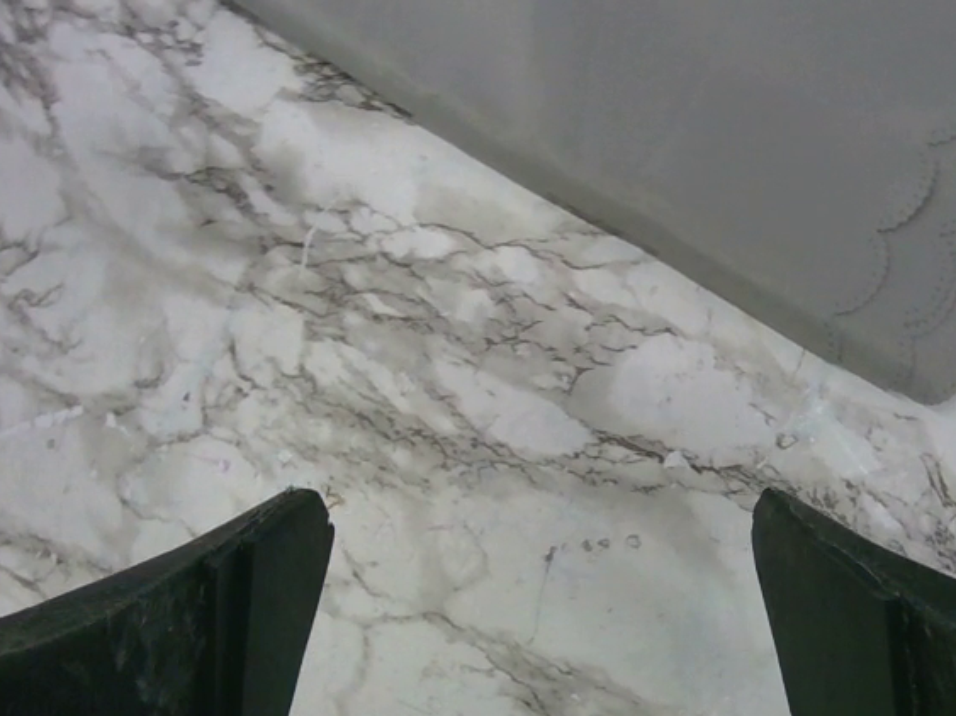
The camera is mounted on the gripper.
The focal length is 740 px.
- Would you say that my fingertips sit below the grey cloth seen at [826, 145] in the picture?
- yes
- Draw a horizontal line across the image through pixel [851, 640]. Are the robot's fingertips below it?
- no
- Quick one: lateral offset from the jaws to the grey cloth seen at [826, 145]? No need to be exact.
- 4 inches to the right
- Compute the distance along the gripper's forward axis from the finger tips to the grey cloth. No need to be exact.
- 7 inches
